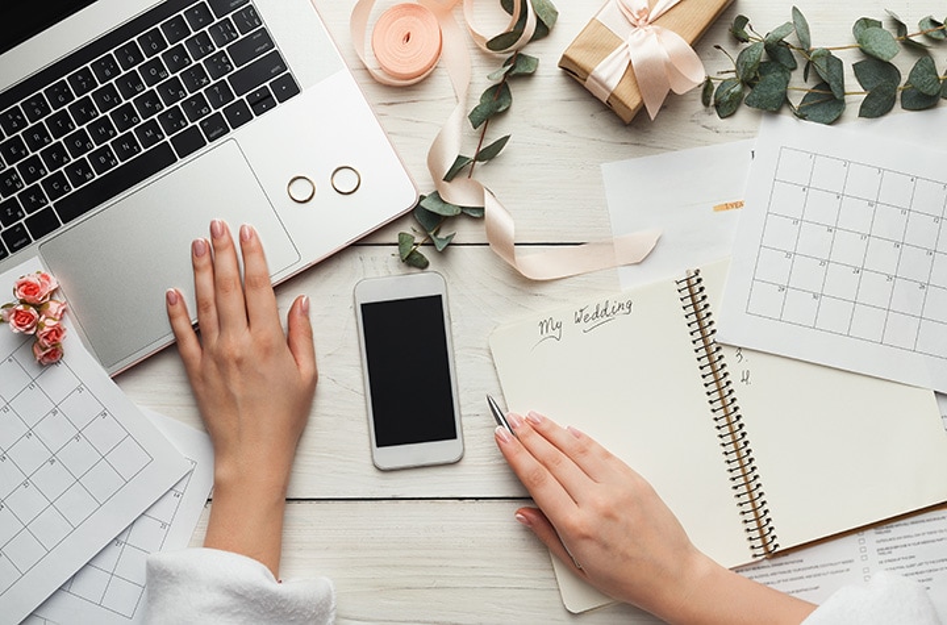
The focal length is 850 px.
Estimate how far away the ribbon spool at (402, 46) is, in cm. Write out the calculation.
Opposite edges: (406, 2), (406, 80)
Actual span parallel to the image plane ≈ 7.3 cm
Span in the image = 80 − 2 = 78 px
Depth = focal length × actual span / span in the image = 850 × 7.3 / 78 = 79.6 cm
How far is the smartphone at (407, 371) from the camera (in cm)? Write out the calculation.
Opposite edges: (397, 275), (419, 468)
Actual span parallel to the image plane ≈ 18.1 cm
Span in the image = √((419 − 397)² + (468 − 275)²) = 194 px
Depth = focal length × actual span / span in the image = 850 × 18.1 / 194 = 79.3 cm
